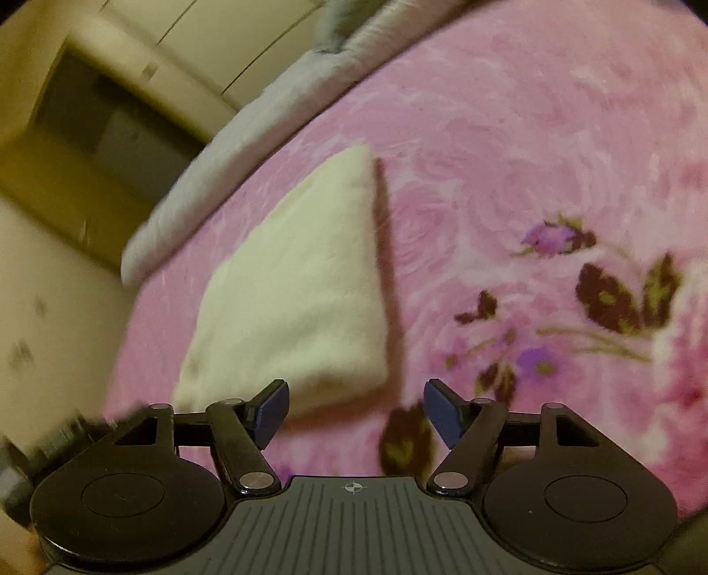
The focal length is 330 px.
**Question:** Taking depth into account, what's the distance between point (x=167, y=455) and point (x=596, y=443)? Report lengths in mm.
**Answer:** 99 millimetres

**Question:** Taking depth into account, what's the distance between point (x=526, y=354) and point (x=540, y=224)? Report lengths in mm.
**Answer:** 85 millimetres

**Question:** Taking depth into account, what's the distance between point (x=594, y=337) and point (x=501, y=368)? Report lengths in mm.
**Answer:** 52 millimetres

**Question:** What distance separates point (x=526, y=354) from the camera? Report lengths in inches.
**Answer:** 6.0 inches

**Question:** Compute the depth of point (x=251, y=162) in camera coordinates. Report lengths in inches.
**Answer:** 27.9 inches

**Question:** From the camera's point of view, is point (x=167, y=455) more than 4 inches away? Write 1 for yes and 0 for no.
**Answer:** 0

